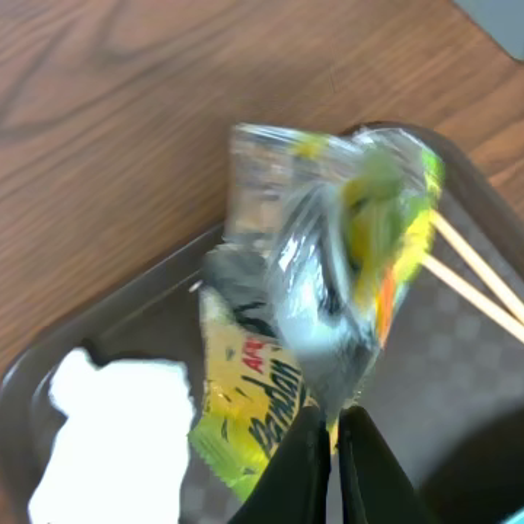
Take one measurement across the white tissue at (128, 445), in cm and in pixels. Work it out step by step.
Real span ≈ 6.6 cm
Endpoints: (57, 436), (188, 453)
Apparent span = √((188 - 57)² + (453 - 436)²) = 132 px
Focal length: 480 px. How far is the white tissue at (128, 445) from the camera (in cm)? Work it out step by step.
Depth = focal length × real span / apparent span = 480 × 6.6 / 132 = 24.0 cm
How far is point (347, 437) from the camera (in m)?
0.08
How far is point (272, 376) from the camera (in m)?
0.12
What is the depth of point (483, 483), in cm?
22.9
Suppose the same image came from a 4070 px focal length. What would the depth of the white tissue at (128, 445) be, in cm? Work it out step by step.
Depth = focal length × real span / apparent span = 4070 × 6.6 / 132 = 203.5 cm
